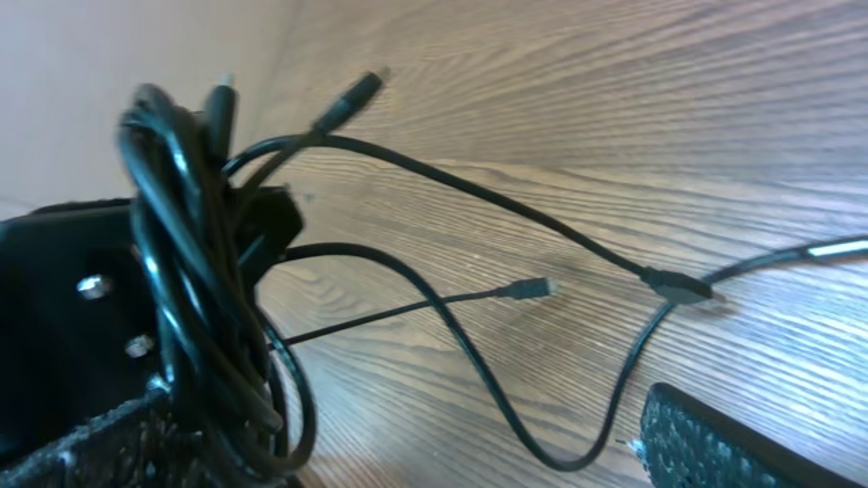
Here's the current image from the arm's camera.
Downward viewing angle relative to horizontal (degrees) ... 42
